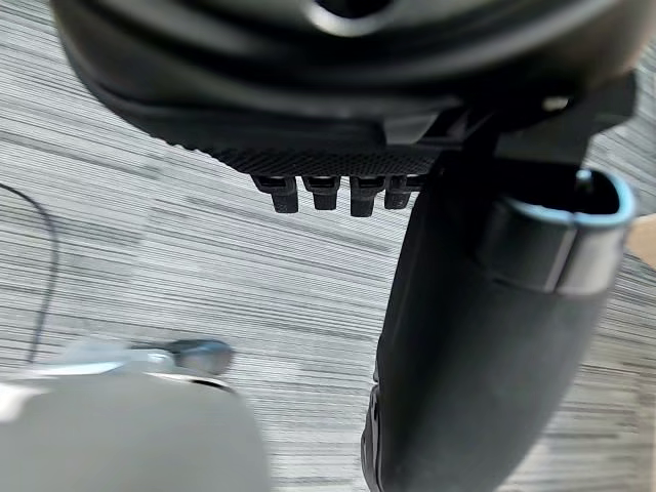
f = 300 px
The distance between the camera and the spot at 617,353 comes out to 0.88 meters.
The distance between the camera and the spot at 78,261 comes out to 0.49 meters.
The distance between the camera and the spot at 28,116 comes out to 0.48 meters.
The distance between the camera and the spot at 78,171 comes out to 0.49 meters.
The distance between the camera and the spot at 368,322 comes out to 0.64 meters.
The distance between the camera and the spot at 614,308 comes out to 0.90 meters.
